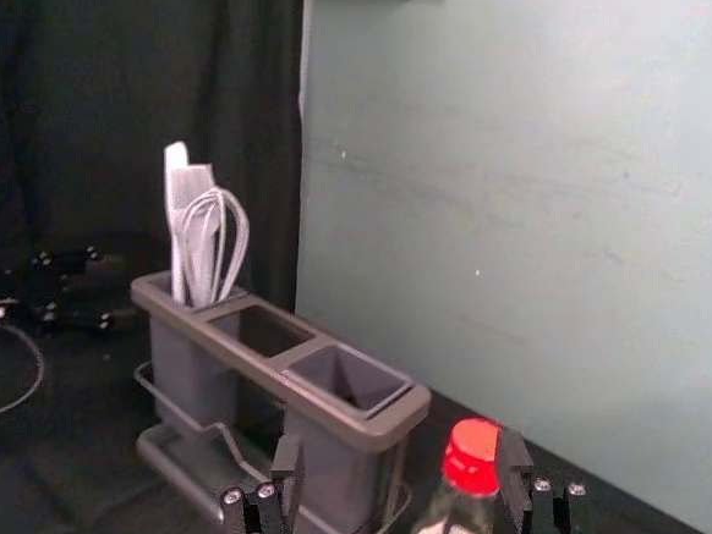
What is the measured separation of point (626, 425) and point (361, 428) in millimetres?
633

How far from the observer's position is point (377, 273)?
948 mm

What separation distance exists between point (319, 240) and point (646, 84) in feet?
2.104

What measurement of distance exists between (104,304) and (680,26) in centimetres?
81.5

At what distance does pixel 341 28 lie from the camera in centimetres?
87.7

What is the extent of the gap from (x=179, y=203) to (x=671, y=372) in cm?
66.8

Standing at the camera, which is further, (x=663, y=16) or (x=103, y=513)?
(x=663, y=16)

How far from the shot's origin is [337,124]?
0.931m

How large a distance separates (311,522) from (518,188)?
0.584 meters

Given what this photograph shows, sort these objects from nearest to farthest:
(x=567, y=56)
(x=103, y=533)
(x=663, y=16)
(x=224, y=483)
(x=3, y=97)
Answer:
(x=103, y=533) → (x=224, y=483) → (x=663, y=16) → (x=567, y=56) → (x=3, y=97)

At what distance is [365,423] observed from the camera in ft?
0.809

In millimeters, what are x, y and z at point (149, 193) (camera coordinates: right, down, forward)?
(-395, -141, 932)

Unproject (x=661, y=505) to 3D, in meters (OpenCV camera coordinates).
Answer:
(0.455, 0.356, 0.698)

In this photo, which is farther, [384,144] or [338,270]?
[338,270]

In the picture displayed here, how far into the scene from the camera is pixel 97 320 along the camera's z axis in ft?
1.407

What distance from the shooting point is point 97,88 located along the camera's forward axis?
0.807 meters

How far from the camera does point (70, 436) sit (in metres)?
0.425

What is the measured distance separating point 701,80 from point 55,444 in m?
0.783

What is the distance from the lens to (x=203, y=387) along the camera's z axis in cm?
36.3

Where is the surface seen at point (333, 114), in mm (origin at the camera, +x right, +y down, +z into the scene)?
(-43, -295, 933)

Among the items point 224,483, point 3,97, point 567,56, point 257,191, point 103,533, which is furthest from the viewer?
point 257,191

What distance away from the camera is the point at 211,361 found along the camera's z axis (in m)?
0.361

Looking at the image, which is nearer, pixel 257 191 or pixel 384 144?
pixel 384 144
